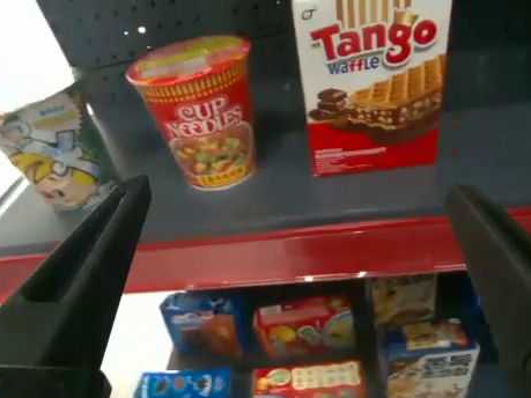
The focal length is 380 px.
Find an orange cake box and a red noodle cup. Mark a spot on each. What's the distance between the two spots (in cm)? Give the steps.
Orange cake box: pixel (304, 325), depth ~ 59.6 cm
Red noodle cup: pixel (189, 79), depth ~ 25.2 cm
Offset across the image ~ 28.7 cm
Depth offset = 59.6 - 25.2 = 34.4 cm
Straight-line distance = sqrt(offset across the image**2 + depth offset**2) = sqrt(28.7**2 + 34.4**2) = 44.8 cm
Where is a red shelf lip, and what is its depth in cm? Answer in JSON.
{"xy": [395, 247], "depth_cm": 26.7}
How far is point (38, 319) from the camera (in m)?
0.075
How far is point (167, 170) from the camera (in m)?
0.361
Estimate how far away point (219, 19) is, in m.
0.465
